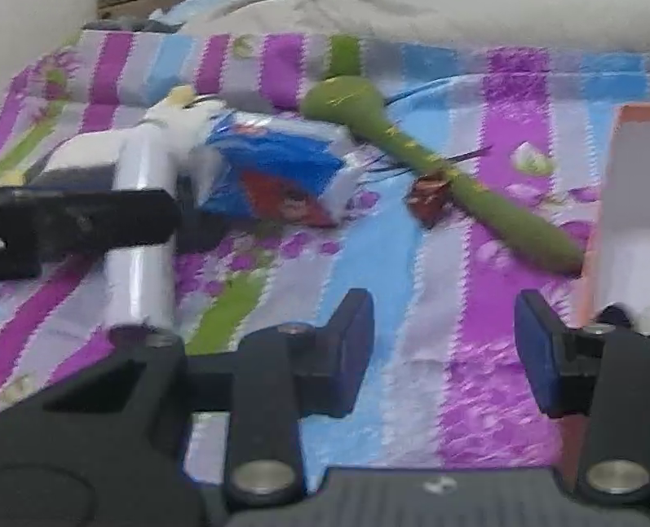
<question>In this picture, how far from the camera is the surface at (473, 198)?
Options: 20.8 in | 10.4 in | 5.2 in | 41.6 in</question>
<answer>20.8 in</answer>
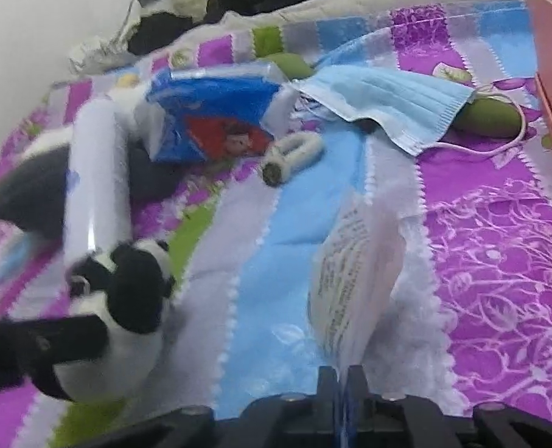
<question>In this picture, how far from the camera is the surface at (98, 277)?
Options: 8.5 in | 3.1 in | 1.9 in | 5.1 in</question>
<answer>8.5 in</answer>
